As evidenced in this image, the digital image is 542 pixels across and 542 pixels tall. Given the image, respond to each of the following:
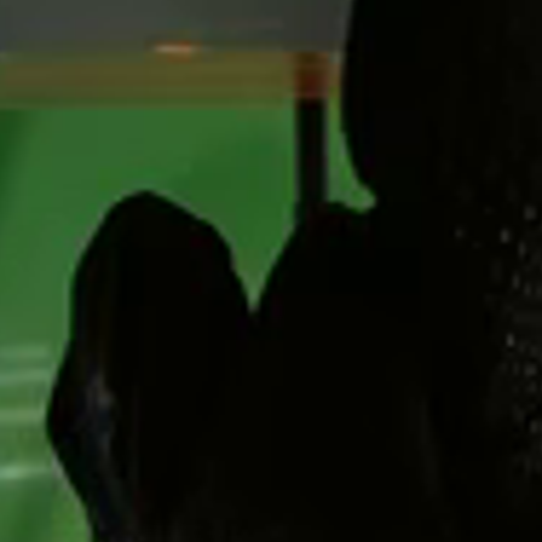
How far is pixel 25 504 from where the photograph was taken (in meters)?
1.357

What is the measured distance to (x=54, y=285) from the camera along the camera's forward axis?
4.425 feet

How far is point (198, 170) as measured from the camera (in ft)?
4.412

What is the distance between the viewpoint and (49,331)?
135.2 centimetres

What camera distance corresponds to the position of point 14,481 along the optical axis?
1.356 metres

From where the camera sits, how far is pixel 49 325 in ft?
4.433

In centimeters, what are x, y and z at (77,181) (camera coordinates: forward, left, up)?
(134.4, 34.9, 9.4)

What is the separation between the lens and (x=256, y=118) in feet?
4.391

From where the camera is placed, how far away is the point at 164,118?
1341mm

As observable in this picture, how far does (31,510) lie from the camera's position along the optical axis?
1.358m
